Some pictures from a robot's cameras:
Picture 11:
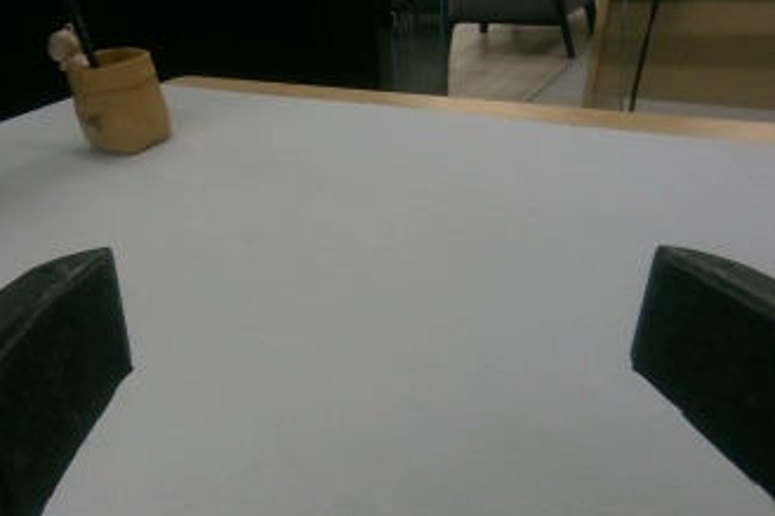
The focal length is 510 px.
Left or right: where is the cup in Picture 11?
Left.
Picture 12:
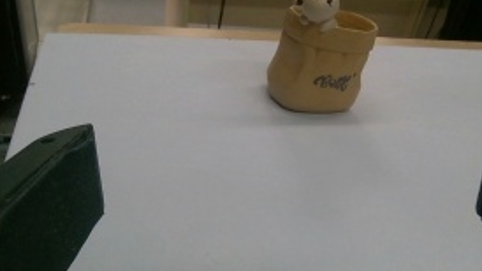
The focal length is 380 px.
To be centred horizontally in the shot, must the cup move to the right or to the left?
Left.
